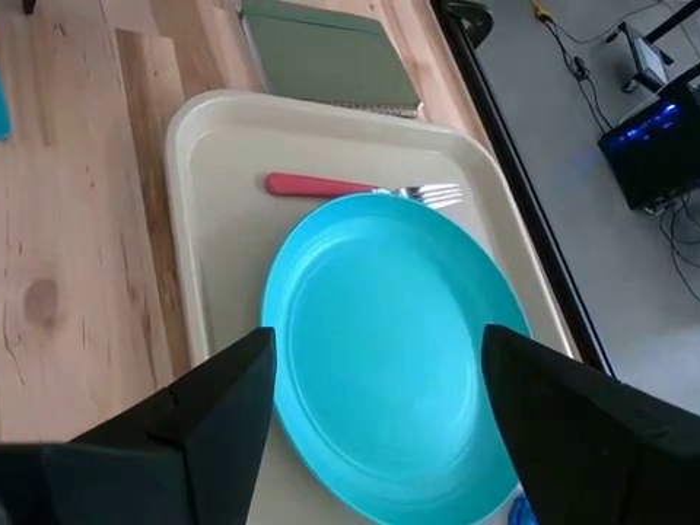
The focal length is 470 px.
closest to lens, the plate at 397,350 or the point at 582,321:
the plate at 397,350
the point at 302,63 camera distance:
444 mm
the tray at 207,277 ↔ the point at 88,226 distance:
81 mm
